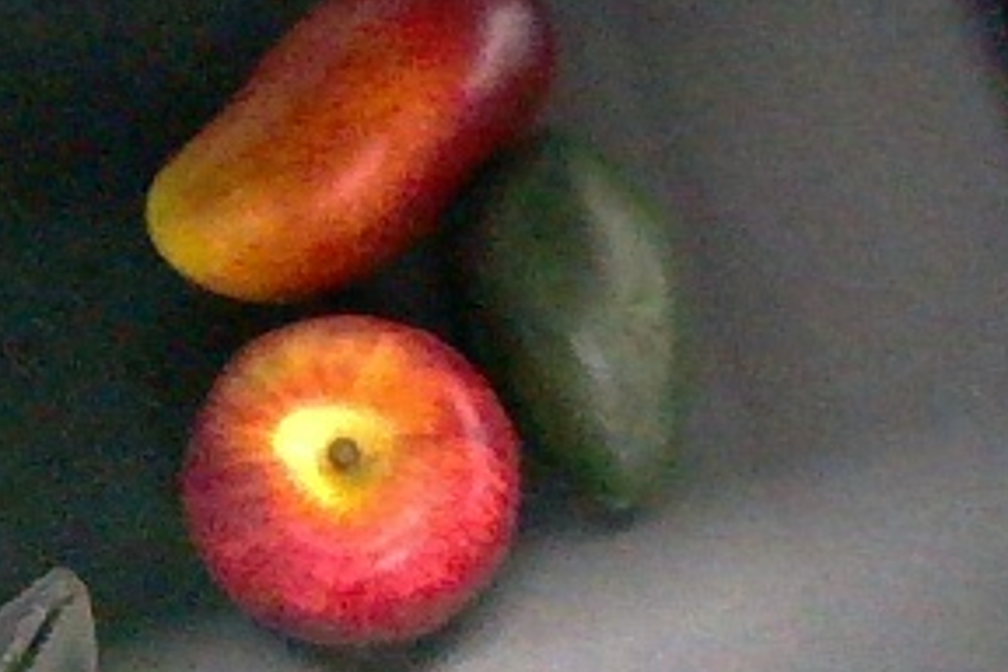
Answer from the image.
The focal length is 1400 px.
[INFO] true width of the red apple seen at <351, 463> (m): 0.07
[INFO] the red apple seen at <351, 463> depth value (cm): 29
